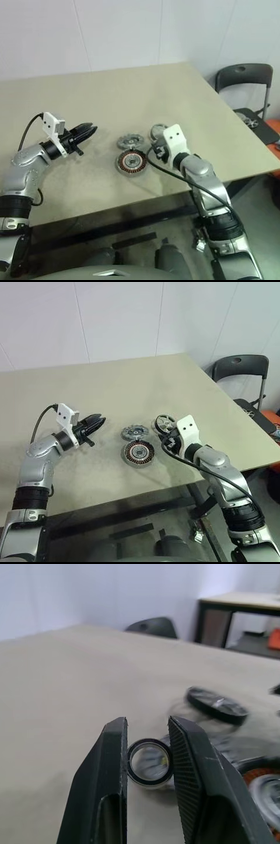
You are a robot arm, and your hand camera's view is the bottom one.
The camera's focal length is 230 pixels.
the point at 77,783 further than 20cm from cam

no

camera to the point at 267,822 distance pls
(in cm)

14.8cm

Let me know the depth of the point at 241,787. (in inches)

2.5in

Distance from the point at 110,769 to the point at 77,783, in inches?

0.4in

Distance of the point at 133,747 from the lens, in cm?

10.3cm

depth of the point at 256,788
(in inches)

6.7in

